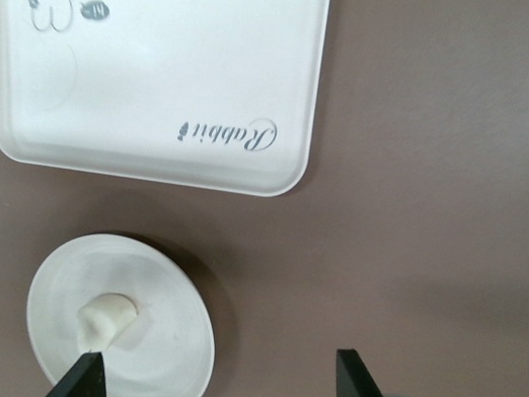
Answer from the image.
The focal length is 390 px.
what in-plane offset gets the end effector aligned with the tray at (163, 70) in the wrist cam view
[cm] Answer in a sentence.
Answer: In its own frame, the gripper should go toward the tray by 5.9cm left and 16.3cm up.
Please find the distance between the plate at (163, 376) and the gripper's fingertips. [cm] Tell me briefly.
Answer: The separation between the fingertips and the plate measures 26.0cm.
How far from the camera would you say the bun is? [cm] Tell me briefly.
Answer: The bun lies at roughly 36.9cm from the camera.
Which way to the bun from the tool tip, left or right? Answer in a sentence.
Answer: To bring the tool in line with the bun, nudge it left.
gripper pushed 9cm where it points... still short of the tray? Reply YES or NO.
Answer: YES
